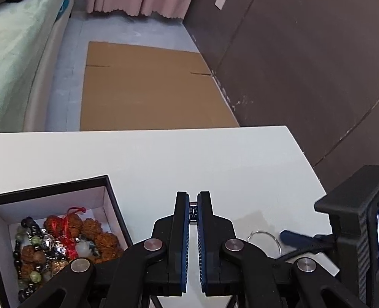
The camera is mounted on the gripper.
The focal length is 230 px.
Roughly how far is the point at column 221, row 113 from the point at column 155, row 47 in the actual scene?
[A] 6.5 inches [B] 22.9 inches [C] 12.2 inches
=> [B] 22.9 inches
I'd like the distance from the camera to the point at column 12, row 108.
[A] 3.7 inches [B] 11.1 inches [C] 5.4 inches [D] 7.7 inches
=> [B] 11.1 inches
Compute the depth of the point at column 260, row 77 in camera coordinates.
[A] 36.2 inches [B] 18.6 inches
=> [A] 36.2 inches
